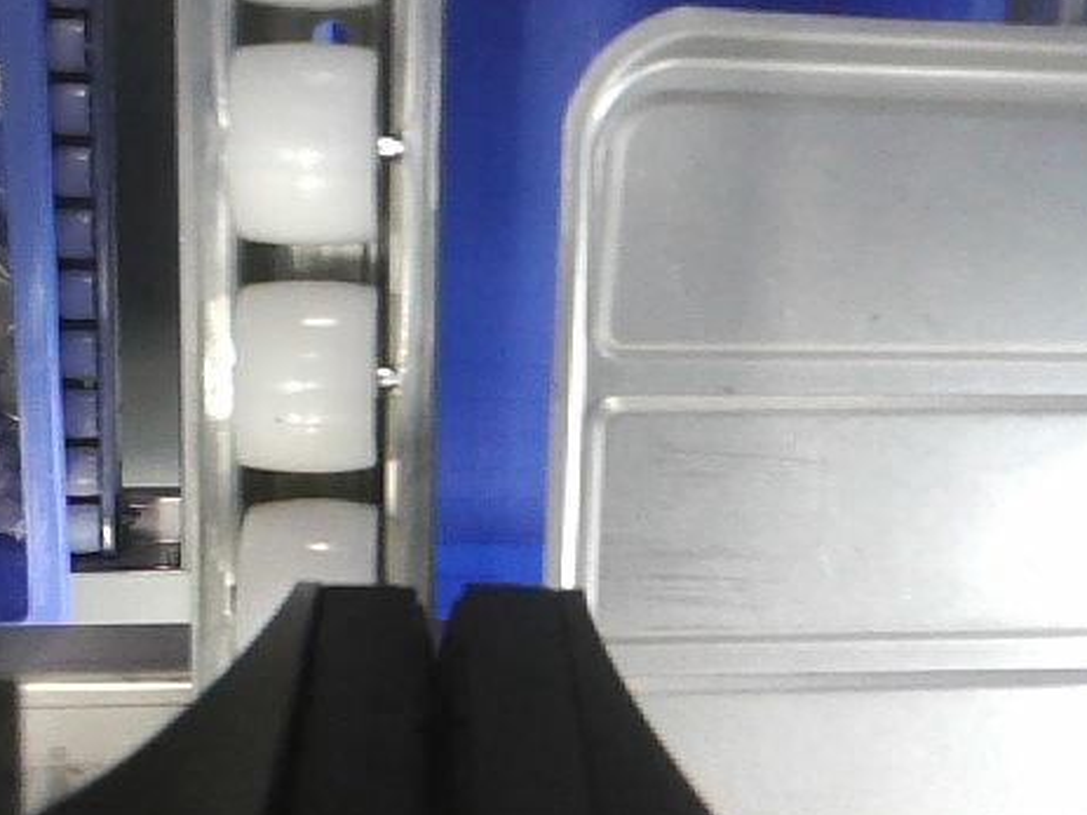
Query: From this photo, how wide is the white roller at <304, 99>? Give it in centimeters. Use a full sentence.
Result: Side to side, the width of the white roller at <304, 99> is about 2.2 centimeters.
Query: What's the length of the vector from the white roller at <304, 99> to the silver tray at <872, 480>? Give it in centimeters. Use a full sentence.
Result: The distance of the white roller at <304, 99> from the silver tray at <872, 480> is about 10.5 centimeters.
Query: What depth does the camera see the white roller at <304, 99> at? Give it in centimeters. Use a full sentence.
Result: From the lens, the white roller at <304, 99> is about 17.5 centimeters away.
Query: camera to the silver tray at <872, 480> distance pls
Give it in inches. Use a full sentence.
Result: Seen from the camera, the silver tray at <872, 480> lies at a depth of 7.1 inches.
